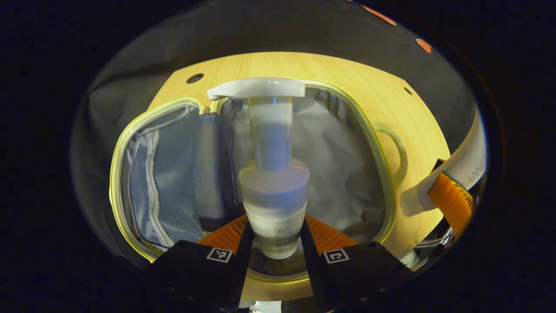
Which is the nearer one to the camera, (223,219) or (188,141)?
(223,219)

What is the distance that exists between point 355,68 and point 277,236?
0.643 m

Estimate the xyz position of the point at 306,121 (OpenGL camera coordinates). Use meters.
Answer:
(0.054, 0.075, -0.240)

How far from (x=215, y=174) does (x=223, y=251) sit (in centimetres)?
9.8

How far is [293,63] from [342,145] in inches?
13.99

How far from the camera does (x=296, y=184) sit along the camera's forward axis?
0.080 m

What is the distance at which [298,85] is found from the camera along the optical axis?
0.207ft

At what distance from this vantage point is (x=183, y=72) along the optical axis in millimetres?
349

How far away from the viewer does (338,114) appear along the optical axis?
0.230 meters

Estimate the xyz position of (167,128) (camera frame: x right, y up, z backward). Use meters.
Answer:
(-0.205, 0.063, -0.197)

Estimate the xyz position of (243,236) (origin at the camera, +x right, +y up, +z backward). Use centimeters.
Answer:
(-2.8, -7.2, -9.5)

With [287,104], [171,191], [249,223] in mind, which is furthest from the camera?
[171,191]

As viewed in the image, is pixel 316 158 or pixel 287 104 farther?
pixel 316 158

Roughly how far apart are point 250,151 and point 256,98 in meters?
0.155

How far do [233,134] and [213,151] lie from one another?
0.273 ft

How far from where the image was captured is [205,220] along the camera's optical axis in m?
0.119

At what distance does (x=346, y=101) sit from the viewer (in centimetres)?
20.4

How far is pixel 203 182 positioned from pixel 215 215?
0.137ft

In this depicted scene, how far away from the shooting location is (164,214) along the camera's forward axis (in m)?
0.148

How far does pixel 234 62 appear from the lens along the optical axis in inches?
13.95

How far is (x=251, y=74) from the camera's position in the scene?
1.058 feet

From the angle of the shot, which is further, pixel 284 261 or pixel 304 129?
pixel 304 129

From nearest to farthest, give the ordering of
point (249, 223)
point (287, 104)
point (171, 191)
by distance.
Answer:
1. point (287, 104)
2. point (249, 223)
3. point (171, 191)
